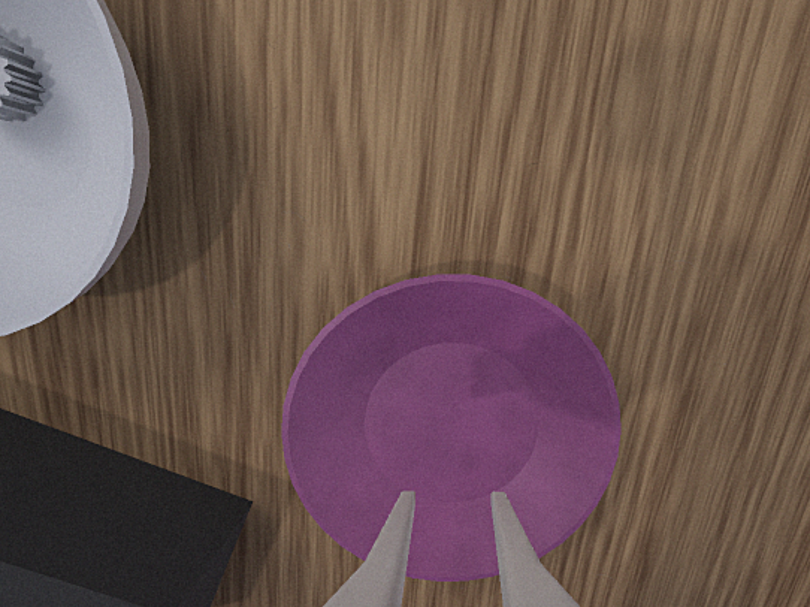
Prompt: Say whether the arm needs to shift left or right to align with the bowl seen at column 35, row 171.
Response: Left.

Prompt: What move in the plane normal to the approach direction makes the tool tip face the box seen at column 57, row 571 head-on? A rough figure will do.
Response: Left 15 cm and down 3 cm.

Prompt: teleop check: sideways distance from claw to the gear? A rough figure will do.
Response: Left 17 cm.

